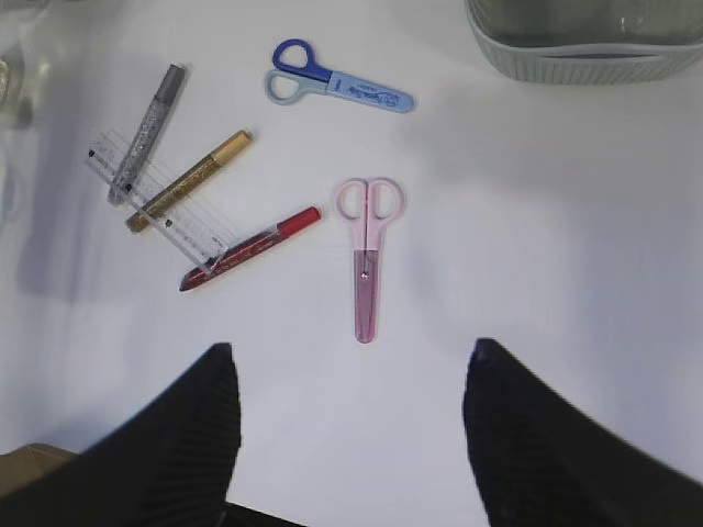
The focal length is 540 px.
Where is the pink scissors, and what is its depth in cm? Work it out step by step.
Location: (367, 224)
Opposite edges: (369, 181), (369, 342)
Size in pixels = 342 - 181 = 161 px
Real size ~ 12.1 cm
Depth = focal length * real size / size in pixels = 540 * 12.1 / 161 = 40.6 cm
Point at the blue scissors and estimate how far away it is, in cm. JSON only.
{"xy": [315, 79], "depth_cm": 42.7}
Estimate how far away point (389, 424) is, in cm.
39.6
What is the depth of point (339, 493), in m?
0.404
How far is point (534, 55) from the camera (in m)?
0.305
